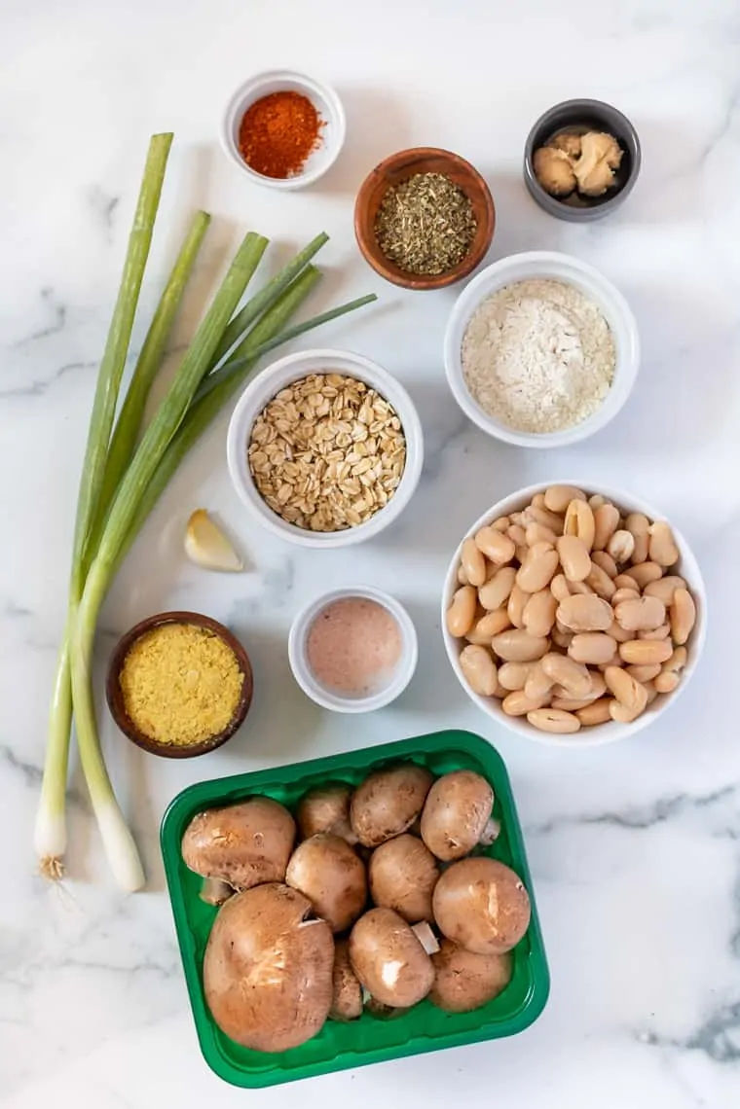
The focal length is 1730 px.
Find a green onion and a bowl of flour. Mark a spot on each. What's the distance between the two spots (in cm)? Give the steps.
Green onion: at (146, 474), depth ≈ 81.9 cm
Bowl of flour: at (540, 350), depth ≈ 81.2 cm
Offset in the image plane ≈ 19.4 cm
Depth offset = 81.9 − 81.2 = 0.7 cm
Total distance = √(offset in the image plane² + depth offset²) = √(19.4² + 0.7²) = 19.4 cm
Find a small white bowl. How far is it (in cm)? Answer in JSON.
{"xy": [599, 729], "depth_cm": 78.3}
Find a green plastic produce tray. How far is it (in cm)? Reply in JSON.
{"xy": [367, 1027], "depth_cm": 77.3}
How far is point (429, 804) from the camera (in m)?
0.77
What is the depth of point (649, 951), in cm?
83.5
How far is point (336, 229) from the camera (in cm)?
86.0
